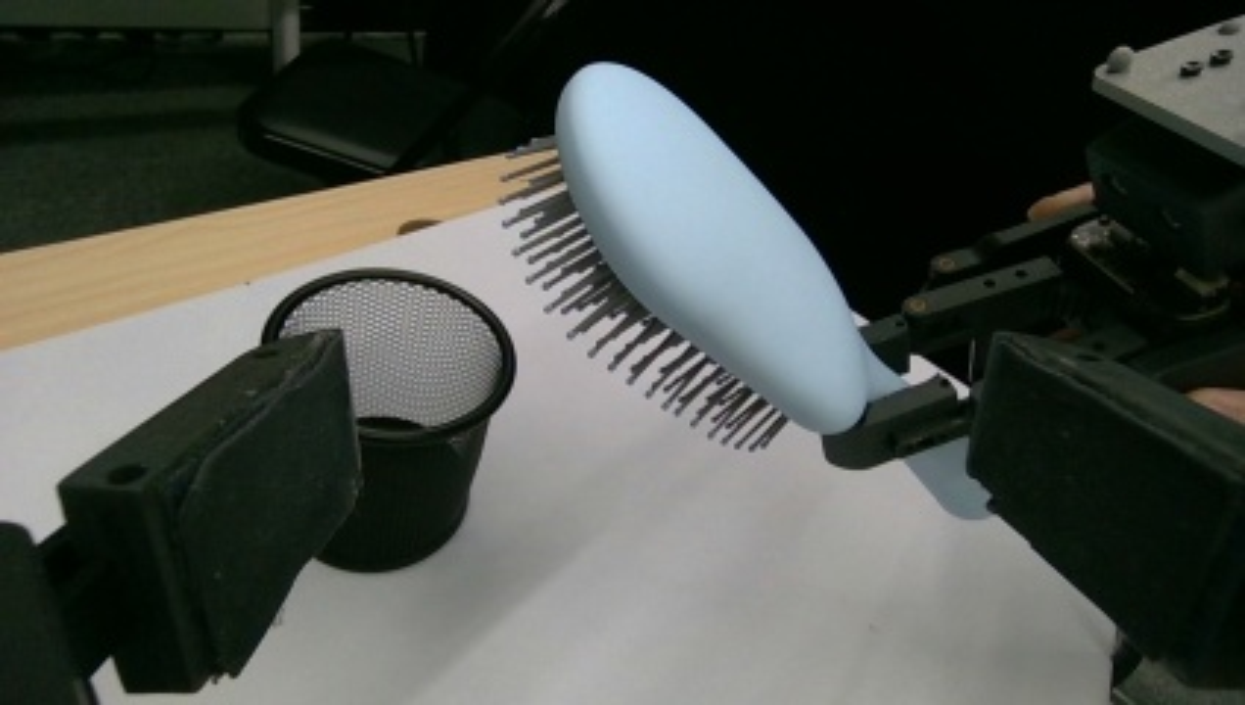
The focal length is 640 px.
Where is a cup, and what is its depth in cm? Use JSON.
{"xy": [430, 348], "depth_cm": 28.9}
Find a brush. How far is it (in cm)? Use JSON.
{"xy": [668, 251], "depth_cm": 14.7}
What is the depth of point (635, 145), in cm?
15.6
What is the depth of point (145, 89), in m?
1.59
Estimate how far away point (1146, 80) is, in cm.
16.0
